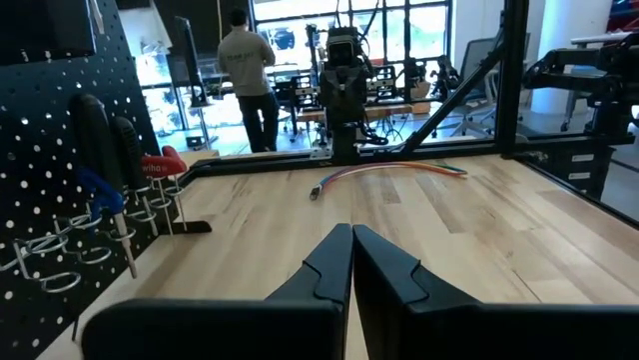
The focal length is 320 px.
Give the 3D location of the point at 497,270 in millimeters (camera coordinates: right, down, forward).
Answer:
(176, 88, 322)

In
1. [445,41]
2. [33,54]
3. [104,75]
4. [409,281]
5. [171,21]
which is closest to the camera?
[409,281]

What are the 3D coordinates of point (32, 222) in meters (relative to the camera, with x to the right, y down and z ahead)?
(-0.246, 0.033, 0.271)

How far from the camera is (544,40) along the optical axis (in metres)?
2.574

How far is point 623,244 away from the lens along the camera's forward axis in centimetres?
33.7

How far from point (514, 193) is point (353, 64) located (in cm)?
30.7

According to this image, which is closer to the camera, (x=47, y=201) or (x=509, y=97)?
(x=47, y=201)

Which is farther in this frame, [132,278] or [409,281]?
[132,278]

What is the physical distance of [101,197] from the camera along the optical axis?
0.929ft

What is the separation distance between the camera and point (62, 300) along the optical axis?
30.0 cm

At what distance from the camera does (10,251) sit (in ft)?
0.836

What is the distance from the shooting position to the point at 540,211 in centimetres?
41.0

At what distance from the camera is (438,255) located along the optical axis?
0.352 metres

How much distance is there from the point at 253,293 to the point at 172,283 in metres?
0.098

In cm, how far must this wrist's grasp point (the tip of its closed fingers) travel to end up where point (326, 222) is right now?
32.9

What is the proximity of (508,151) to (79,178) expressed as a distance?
2.194 feet

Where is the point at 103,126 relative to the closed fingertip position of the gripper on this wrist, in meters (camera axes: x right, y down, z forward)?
(-0.205, -0.070, 0.176)

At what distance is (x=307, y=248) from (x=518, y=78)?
19.97 inches

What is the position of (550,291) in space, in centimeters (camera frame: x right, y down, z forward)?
(20.7, 9.8, 29.1)

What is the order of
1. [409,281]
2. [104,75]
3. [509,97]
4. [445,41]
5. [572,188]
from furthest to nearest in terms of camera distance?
[445,41]
[509,97]
[572,188]
[104,75]
[409,281]

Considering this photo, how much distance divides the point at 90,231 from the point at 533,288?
0.433 metres

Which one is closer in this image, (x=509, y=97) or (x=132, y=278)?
(x=132, y=278)

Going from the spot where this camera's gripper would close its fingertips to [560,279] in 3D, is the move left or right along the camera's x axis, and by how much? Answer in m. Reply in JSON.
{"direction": "right", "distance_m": 0.216}

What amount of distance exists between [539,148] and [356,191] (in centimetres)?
38.7

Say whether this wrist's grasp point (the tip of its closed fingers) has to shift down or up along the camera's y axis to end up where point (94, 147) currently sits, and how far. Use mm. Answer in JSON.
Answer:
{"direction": "up", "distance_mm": 51}

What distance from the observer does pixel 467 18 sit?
3.040 meters

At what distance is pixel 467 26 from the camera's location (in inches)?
120.42
